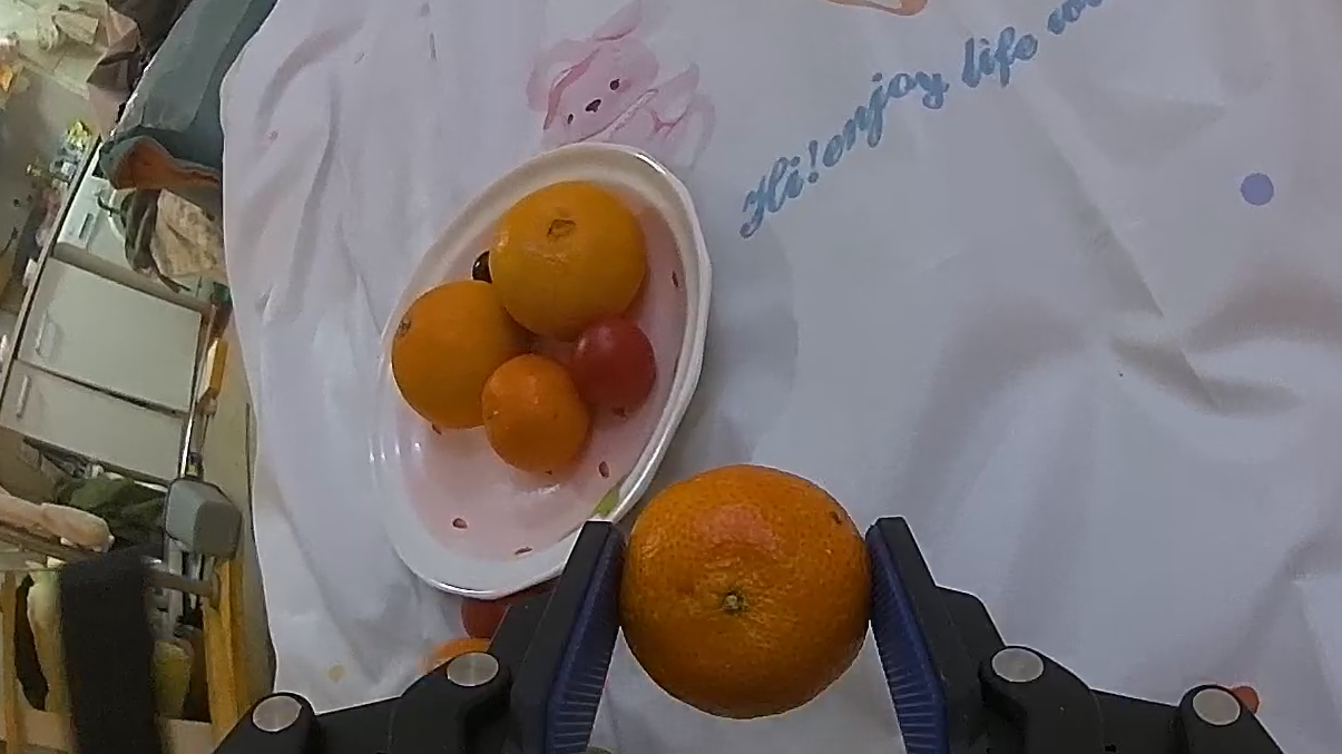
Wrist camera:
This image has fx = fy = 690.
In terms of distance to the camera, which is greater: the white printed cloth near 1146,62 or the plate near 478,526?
plate
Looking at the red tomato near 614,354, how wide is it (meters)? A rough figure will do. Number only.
0.03
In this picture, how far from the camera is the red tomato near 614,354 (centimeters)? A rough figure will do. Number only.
24
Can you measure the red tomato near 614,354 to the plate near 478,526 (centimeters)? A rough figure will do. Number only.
10
